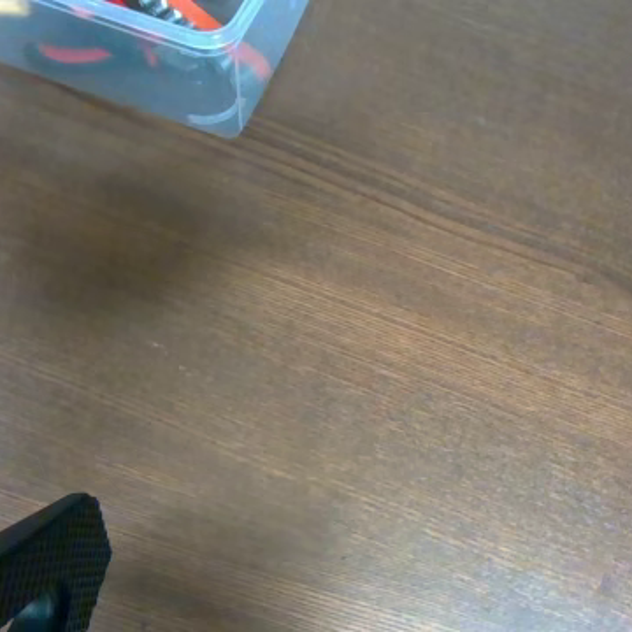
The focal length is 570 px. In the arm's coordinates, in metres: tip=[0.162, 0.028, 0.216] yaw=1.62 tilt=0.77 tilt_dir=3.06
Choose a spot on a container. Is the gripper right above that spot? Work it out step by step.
Container: at (190, 72)
Where the gripper would land: (321, 517)
Error right in the image: about -0.082 m
Error up in the image: about 0.229 m
Image right, in the arm's axes = (cos(yaw), sin(yaw)) = (cos(1.62), sin(1.62)) = (-0.049, 0.999)
Image up, in the arm's axes = (-sin(yaw), cos(yaw)) = (-0.999, -0.049)
Move = error right * image right + error up * image up = -0.082 * (-0.049, 0.999) + 0.229 * (-0.999, -0.049) = (-0.225, -0.093) m
Target = tip + move = (0.162, 0.028) + (-0.225, -0.093) = (-0.063, -0.065) m
Length of the move = sqrt((-0.225)^2 + (-0.093)^2) = 0.243 m
Lined up (within 0.02 m)? 0.243 >= 0.02, so no
